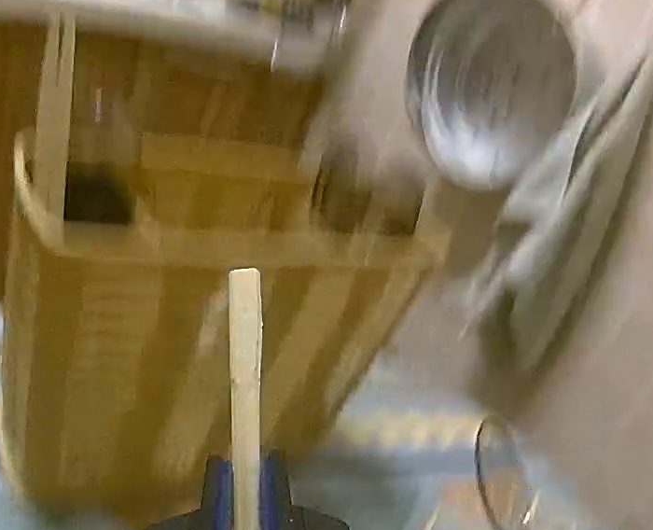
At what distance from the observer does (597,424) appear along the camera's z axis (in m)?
0.556

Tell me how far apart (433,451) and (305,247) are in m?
0.227

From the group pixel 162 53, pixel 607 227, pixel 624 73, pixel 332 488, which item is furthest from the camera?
pixel 162 53

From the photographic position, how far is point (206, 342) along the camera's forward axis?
20.2 centimetres

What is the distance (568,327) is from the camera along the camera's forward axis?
608 millimetres

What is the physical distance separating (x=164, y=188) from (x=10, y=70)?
33.71 inches

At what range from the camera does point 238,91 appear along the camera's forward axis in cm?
107.6

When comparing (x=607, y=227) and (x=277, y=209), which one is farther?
(x=607, y=227)

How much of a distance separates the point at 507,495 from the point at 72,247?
0.334 metres

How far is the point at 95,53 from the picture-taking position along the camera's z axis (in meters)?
0.920

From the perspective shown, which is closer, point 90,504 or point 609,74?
point 90,504

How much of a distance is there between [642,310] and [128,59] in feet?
2.948

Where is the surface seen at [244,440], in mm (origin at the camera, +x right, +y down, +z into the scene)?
(-18, 39, 124)

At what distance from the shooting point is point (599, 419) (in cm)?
55.5

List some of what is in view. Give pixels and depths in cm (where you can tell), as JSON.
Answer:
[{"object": "wooden utensil holder", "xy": [194, 358], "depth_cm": 20.4}, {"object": "towel", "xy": [567, 200], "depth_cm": 52.9}, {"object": "pale wooden stick", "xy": [247, 368]}, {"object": "metal bowl", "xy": [493, 83], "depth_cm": 73.2}]

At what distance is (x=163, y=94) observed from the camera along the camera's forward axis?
3.350ft

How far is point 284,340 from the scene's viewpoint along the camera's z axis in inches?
8.96

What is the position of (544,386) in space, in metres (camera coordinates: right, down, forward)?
(0.258, 0.135, 0.630)
